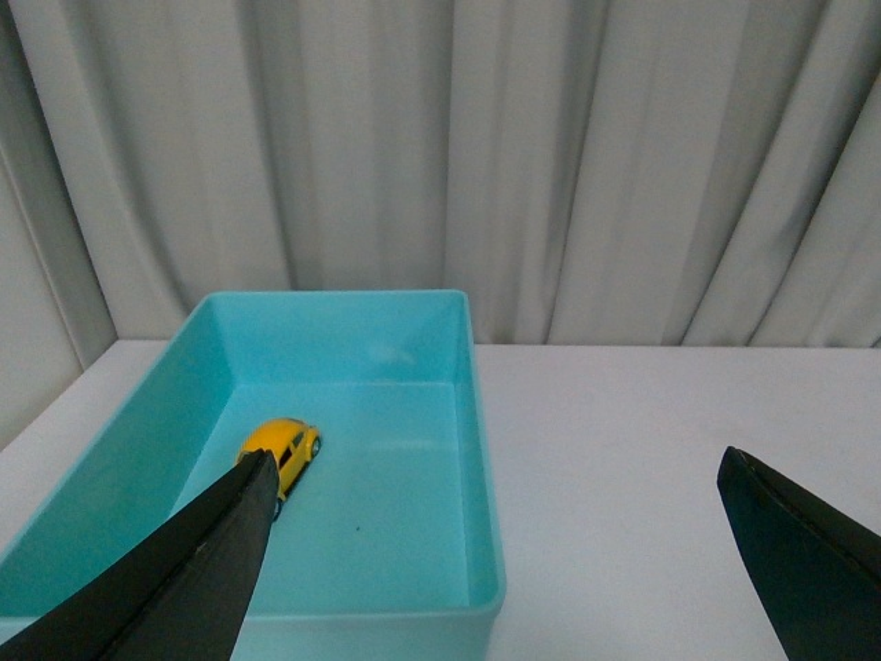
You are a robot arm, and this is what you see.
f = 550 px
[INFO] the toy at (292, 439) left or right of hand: Left
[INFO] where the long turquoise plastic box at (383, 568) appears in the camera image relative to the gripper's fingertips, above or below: Below
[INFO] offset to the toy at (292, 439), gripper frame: Left by 11.9 centimeters, down by 20.3 centimeters and forward by 24.2 centimeters
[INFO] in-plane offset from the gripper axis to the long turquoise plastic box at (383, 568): Left by 4.7 centimeters and down by 24.8 centimeters
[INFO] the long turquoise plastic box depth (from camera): 36.8 centimeters
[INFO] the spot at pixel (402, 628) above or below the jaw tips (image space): Below
